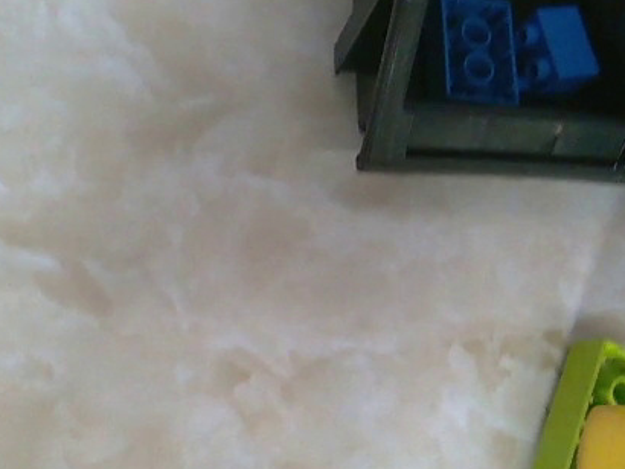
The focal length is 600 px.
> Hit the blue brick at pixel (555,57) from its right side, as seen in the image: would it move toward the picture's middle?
Yes
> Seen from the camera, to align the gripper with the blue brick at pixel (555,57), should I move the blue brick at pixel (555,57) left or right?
Left
